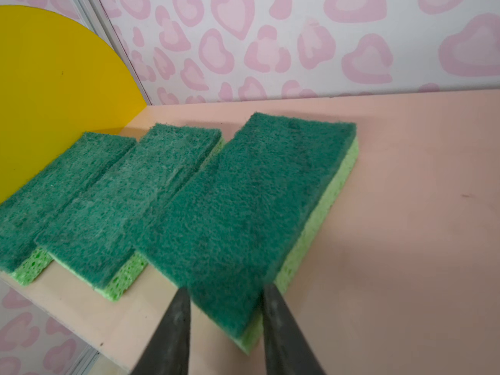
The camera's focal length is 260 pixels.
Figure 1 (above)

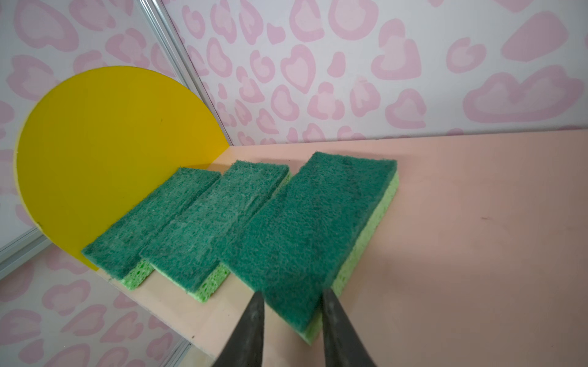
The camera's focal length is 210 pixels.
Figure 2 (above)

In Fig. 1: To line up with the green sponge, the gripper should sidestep left.
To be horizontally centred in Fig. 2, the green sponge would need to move right.
